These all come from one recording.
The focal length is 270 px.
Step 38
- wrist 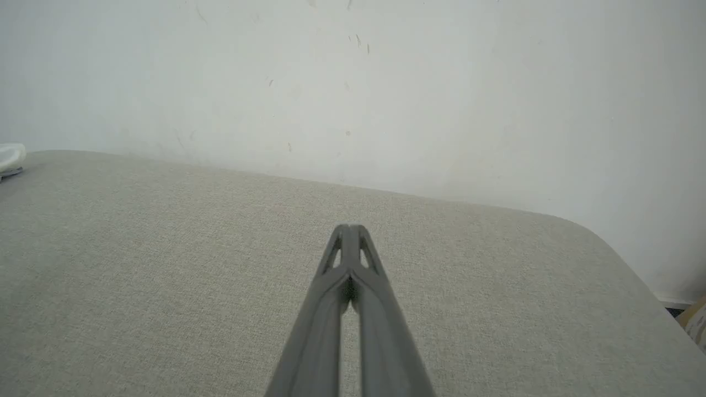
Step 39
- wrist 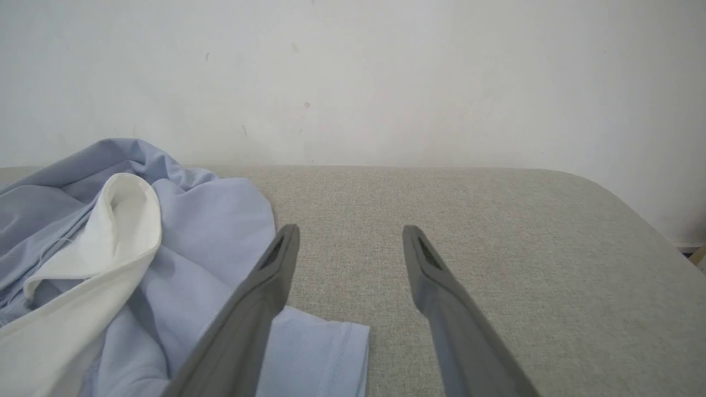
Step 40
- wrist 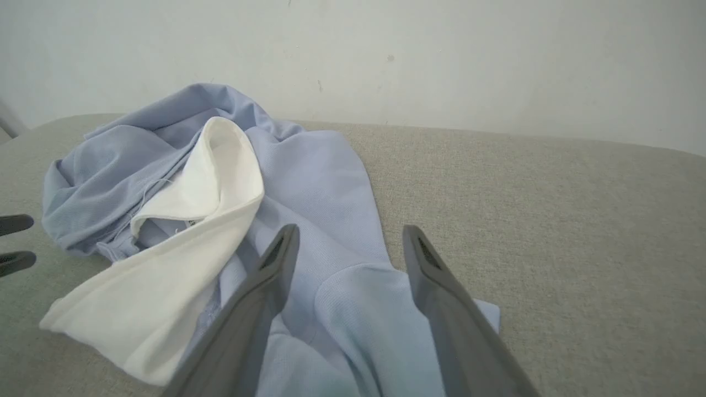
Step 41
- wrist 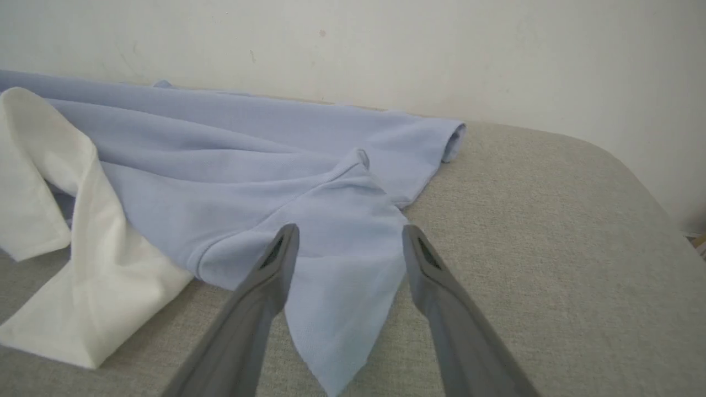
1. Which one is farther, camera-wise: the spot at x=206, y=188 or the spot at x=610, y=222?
spot at x=610, y=222
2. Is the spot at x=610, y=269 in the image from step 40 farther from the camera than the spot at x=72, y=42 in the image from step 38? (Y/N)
N
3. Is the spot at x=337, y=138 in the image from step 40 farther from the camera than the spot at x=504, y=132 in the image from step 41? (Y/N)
N
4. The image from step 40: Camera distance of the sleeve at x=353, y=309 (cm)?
13.7
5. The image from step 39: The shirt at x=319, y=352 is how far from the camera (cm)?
15.9
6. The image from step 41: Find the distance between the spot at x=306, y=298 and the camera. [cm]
15.1
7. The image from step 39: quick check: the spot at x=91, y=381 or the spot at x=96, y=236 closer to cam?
spot at x=91, y=381
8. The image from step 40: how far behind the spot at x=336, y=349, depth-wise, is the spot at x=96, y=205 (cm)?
7.2
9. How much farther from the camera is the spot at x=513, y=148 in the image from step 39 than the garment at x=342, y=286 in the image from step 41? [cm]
33.1
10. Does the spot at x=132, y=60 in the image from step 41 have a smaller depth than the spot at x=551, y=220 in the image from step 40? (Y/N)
N
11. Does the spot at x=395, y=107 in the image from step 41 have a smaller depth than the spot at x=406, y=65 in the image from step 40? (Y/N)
N
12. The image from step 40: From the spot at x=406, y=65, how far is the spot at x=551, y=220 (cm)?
31.6
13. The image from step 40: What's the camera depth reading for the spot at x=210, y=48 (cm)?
47.7
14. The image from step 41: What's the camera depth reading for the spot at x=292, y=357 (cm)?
14.5
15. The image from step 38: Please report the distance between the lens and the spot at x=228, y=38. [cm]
47.0
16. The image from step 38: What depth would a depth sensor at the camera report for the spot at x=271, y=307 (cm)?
23.9
